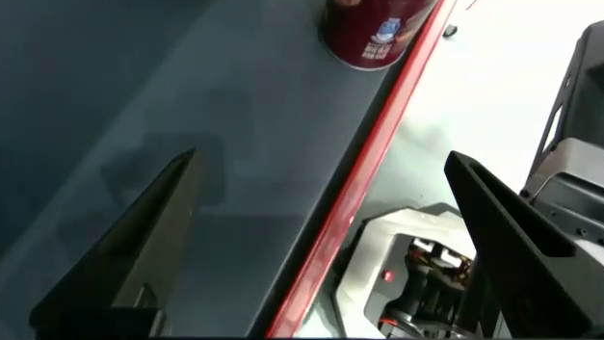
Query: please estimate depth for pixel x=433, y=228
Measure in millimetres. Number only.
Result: 892
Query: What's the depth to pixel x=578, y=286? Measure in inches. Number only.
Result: 2.7
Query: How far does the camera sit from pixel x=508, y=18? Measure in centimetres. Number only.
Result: 145.0
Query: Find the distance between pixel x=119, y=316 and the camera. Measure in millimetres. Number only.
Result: 63
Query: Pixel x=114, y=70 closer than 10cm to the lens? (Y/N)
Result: N
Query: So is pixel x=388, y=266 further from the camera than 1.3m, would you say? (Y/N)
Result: N
